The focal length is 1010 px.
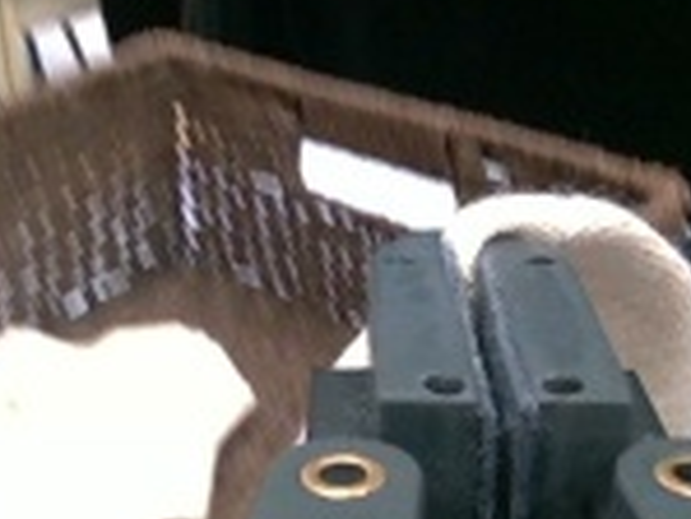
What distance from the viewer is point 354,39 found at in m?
1.734

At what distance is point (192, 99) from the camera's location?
18.91 inches

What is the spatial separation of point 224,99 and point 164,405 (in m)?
0.150

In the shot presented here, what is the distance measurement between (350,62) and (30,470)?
4.818ft

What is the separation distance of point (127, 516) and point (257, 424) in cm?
8.7

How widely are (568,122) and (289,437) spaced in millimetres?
1177

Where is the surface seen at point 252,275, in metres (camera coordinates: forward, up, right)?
(0.498, -0.008, -0.046)

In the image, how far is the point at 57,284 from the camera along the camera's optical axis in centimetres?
46.5

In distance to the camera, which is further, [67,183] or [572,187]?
[67,183]

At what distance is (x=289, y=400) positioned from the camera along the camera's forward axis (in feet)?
1.407

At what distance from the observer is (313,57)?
1.823 m

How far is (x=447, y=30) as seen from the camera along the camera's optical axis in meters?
1.582

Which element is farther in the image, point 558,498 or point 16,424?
point 16,424

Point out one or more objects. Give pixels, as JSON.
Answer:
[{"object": "sock", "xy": [637, 298]}]

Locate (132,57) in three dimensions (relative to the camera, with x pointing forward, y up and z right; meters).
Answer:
(0.472, 0.094, -0.100)

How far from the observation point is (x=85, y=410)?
38.8 centimetres

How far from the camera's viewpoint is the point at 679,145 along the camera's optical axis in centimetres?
137.9

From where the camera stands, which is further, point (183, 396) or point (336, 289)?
point (336, 289)
